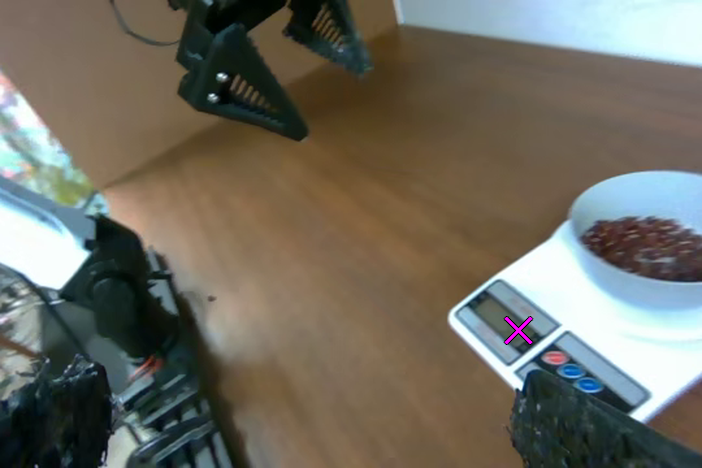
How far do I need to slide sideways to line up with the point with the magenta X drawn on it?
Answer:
16.7 centimetres right to line up with the point with the magenta X drawn on it.
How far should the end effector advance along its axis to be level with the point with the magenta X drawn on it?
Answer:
Something like 21.8 centimetres.
